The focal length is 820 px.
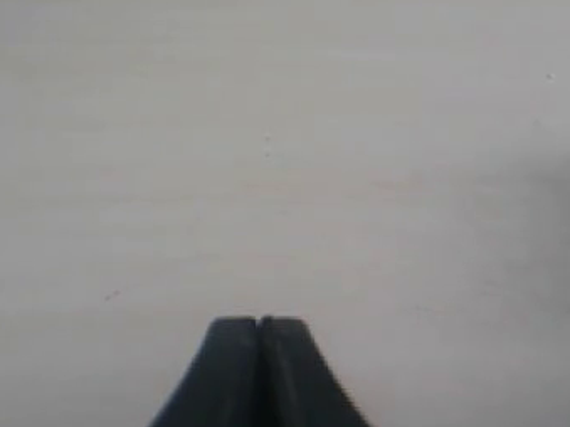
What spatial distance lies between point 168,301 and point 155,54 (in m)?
0.230

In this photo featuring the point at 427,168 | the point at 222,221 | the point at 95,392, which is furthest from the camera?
the point at 427,168

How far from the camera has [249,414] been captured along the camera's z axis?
0.298 feet

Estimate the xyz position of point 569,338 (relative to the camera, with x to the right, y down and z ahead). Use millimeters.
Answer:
(124, 54, 372)

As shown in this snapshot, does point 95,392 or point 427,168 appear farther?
point 427,168

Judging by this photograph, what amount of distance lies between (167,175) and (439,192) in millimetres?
147

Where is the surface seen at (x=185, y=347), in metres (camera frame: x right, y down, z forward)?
(-0.042, 0.056, 0.352)

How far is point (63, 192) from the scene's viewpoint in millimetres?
426

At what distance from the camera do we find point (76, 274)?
1.248 ft

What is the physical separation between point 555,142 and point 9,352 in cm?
33.0

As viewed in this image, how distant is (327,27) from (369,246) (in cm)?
24.1

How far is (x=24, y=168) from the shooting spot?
1.444ft

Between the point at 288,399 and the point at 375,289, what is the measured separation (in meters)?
0.297

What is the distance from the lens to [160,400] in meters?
0.329

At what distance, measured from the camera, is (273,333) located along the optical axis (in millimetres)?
110

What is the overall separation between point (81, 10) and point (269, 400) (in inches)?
21.42

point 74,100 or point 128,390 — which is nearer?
point 128,390

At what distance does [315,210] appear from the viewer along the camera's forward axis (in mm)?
428

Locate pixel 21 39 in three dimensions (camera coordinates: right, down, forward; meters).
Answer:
(-0.179, -0.118, 0.551)

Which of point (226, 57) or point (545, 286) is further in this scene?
point (226, 57)

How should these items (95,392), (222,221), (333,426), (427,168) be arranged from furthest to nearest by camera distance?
(427,168), (222,221), (95,392), (333,426)

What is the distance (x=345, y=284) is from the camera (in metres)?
0.388

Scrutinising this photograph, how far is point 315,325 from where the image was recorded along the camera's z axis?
0.367 m
